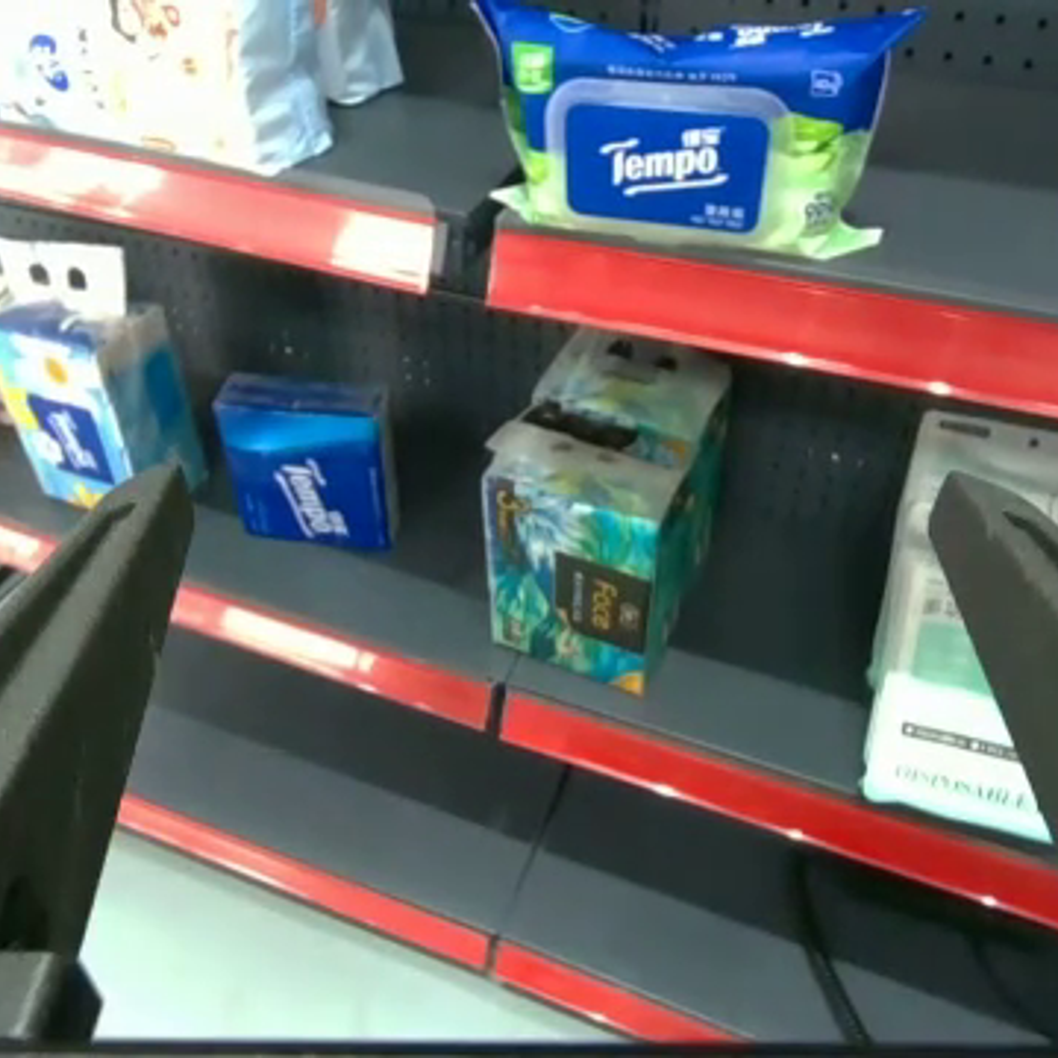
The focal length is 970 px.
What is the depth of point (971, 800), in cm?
65.4
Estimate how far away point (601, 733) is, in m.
0.740
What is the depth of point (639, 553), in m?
0.656
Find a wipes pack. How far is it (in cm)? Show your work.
Pixel: (689, 133)
Edge pixels: (509, 126), (870, 136)
Apparent size = √((870 − 509)² + (136 − 126)²) = 361 px
Physical size ≈ 16.7 cm
Depth = focal length × physical size / apparent size = 970 × 16.7 / 361 = 44.9 cm
